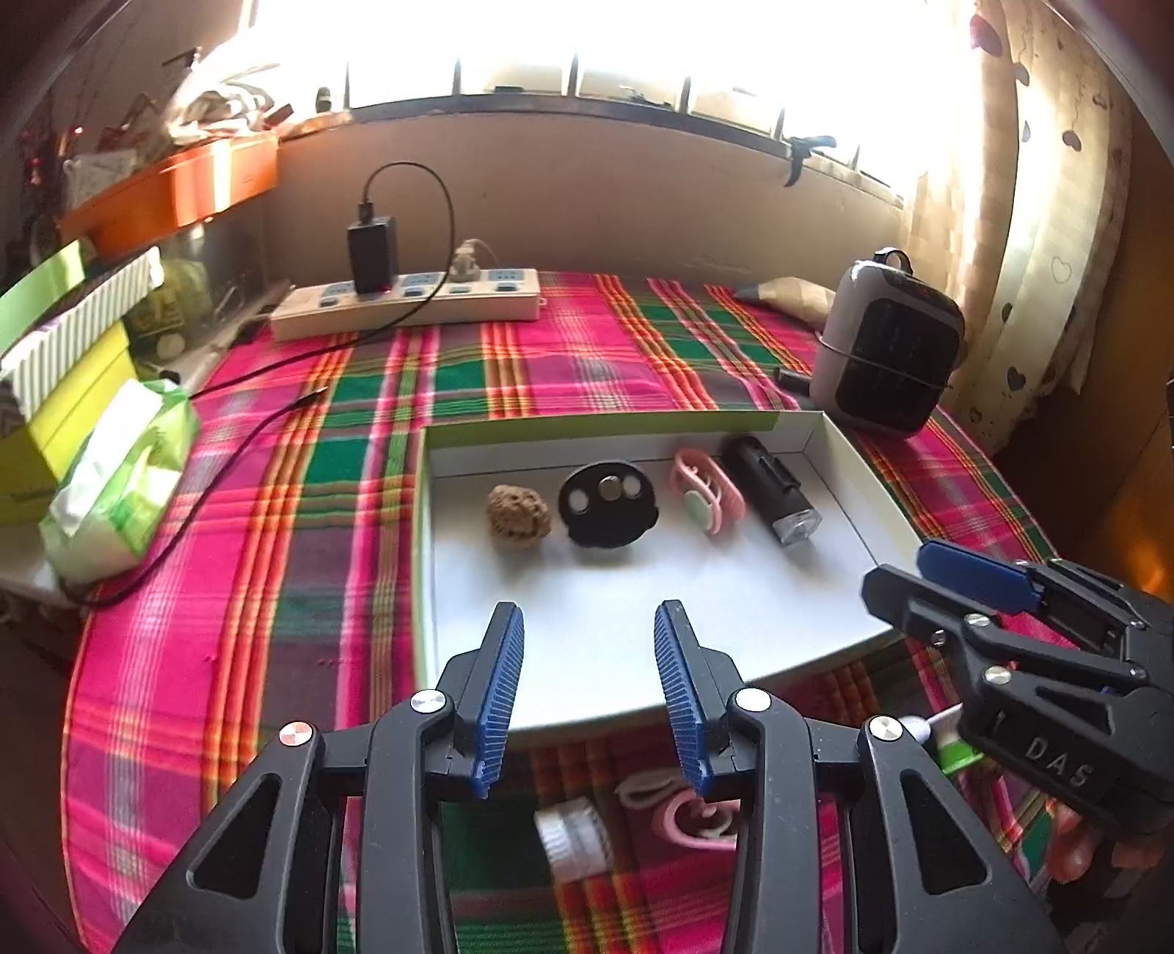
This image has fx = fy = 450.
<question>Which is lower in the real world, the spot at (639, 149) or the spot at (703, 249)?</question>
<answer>spot at (703, 249)</answer>
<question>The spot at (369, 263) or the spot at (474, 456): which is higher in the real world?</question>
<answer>spot at (369, 263)</answer>
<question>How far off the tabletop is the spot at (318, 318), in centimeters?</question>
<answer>1.6</answer>
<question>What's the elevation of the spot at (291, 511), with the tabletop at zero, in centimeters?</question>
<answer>0.0</answer>
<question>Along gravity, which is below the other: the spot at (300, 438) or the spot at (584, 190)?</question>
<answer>spot at (300, 438)</answer>
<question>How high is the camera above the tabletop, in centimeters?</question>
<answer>17.3</answer>
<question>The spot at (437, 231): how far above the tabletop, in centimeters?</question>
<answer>3.7</answer>
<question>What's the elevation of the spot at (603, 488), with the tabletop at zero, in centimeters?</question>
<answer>2.6</answer>
